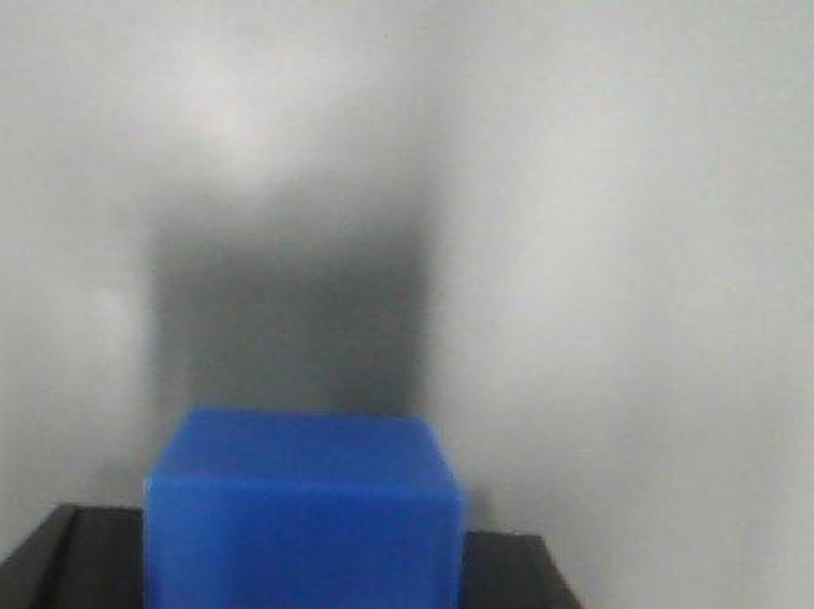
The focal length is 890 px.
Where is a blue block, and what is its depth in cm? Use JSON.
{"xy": [303, 533], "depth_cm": 9.6}
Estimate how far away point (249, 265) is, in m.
0.14
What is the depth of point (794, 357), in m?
0.15
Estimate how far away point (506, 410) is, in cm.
14.8
